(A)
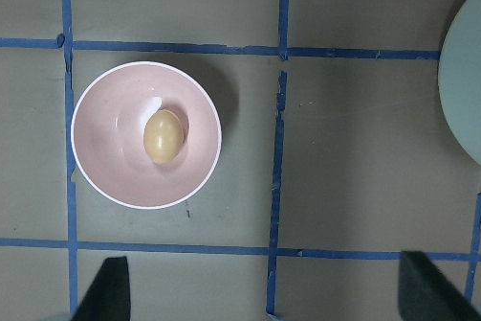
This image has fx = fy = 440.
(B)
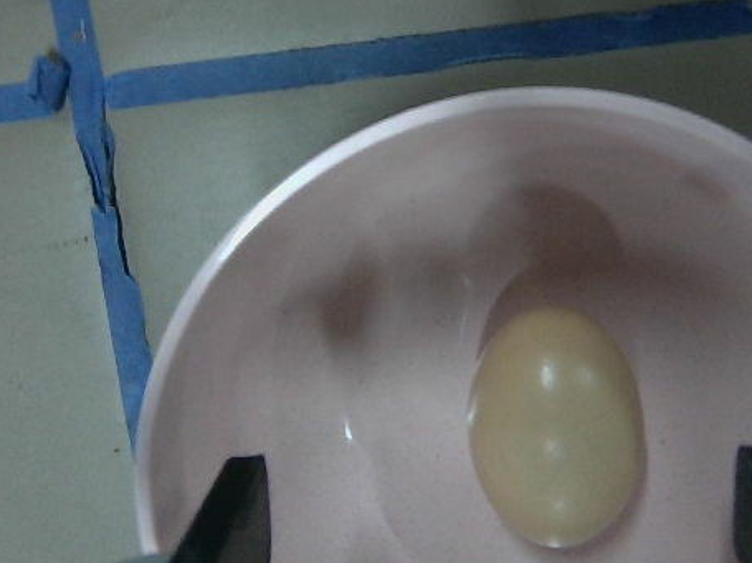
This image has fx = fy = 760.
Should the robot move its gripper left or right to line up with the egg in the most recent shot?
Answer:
Right
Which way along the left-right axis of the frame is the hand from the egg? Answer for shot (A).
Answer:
Right
